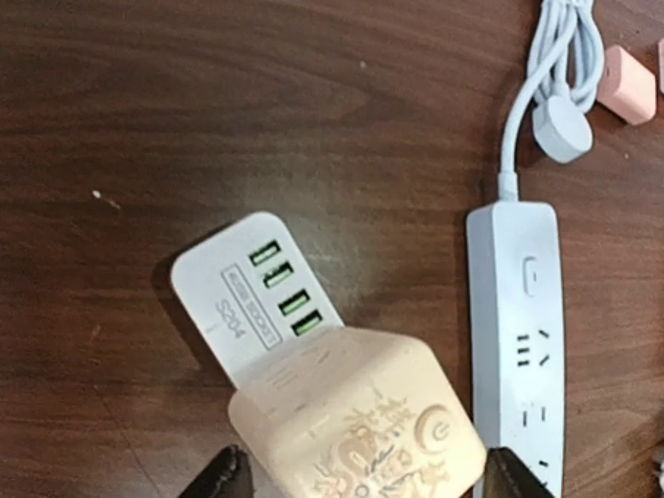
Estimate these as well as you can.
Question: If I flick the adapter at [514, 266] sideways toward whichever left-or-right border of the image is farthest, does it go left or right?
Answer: left

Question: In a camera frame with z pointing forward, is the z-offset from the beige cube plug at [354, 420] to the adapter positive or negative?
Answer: positive

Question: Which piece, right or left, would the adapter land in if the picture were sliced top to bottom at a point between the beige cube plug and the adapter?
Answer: right

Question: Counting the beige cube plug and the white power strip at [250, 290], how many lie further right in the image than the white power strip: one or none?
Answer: one

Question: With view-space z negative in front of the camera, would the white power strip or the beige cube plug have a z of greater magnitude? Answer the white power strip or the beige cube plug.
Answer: the white power strip

